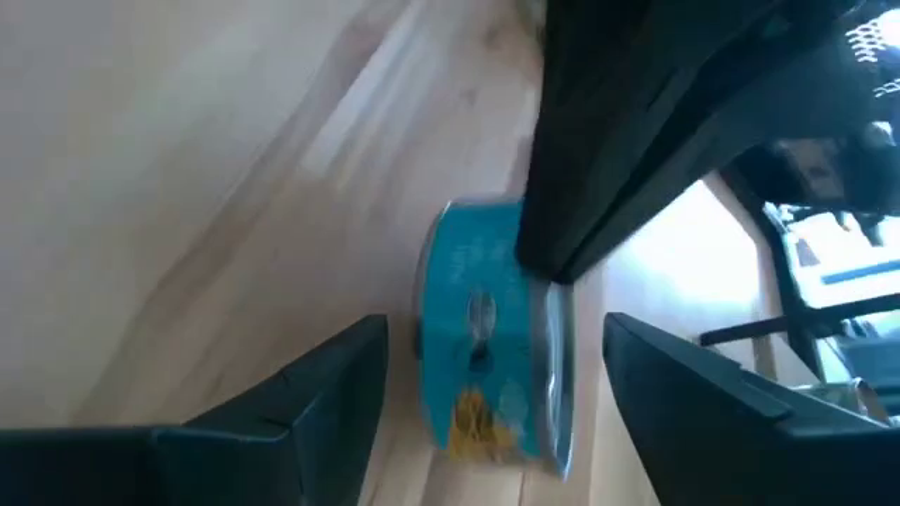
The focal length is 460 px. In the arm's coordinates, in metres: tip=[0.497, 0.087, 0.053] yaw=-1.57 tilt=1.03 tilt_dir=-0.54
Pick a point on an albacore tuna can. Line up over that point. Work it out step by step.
Albacore tuna can: at (495, 314)
Where the gripper would land: (503, 331)
Gap right in the picture: about -0.005 m
Gap up in the picture: about 0.003 m
Picture right, in the arm's axes = (cos(yaw), sin(yaw)) = (cos(-1.57), sin(-1.57)) = (0.001, -1.000)
Picture up, in the arm's axes = (-sin(yaw), cos(yaw)) = (1.000, 0.001)
Move = gap right * picture right + gap up * picture up = -0.005 * (0.001, -1.000) + 0.003 * (1.000, 0.001) = (0.003, 0.005) m
Goal = tip + move = (0.497, 0.087) + (0.003, 0.005) = (0.500, 0.092) m
Length of the move = sqrt(0.003^2 + 0.005^2) = 0.006 m
Lined up before moving (within 0.02 m)? 0.006 < 0.02, so yes
